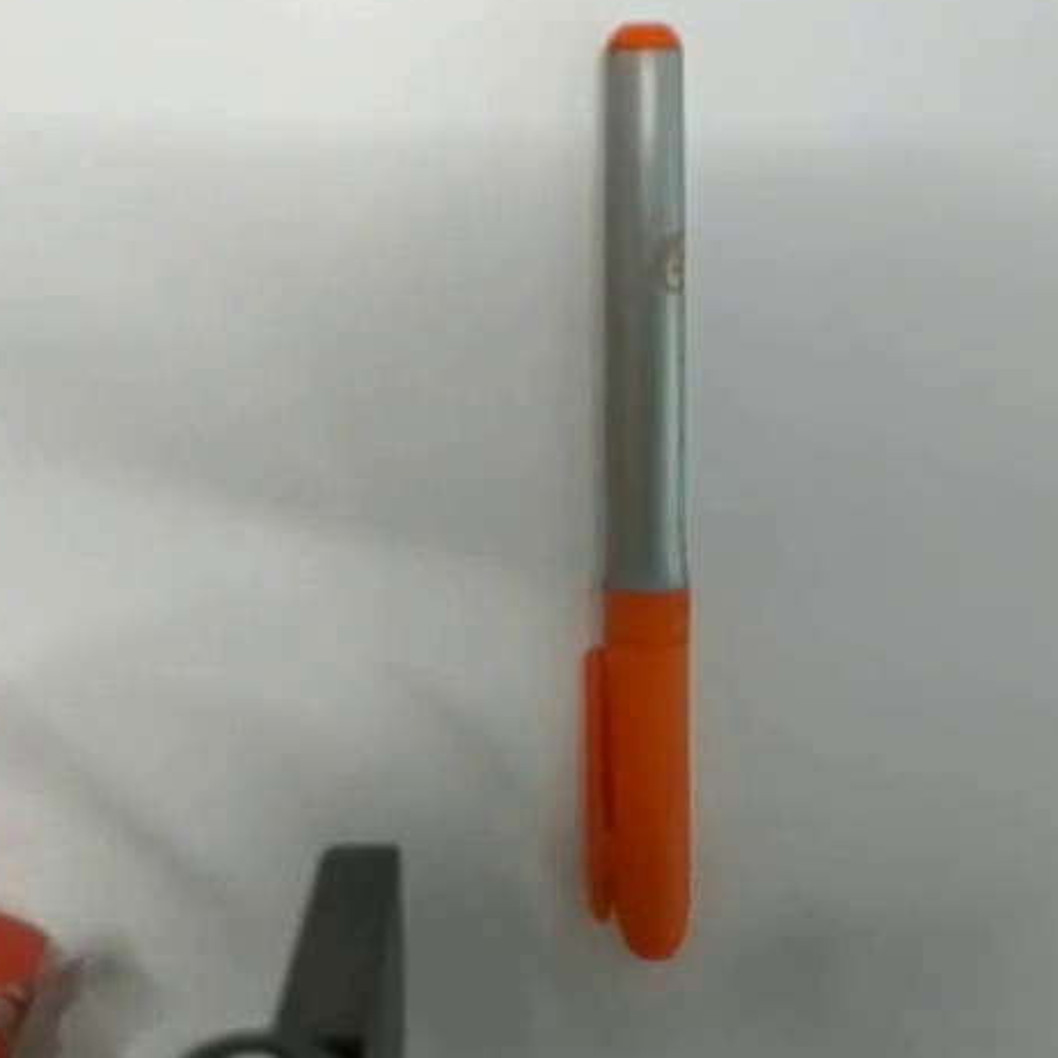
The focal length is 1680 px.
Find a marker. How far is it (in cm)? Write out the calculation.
Location: (646, 463)
Endpoints: (637, 26), (637, 958)
Size in the image = 958 − 26 = 932 px
Physical size ≈ 13.9 cm
Distance from the camera = focal length × physical size / size in the image = 1680 × 13.9 / 932 = 25.1 cm
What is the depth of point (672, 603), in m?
0.248
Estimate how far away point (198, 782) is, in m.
0.262
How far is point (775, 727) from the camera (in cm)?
26.5
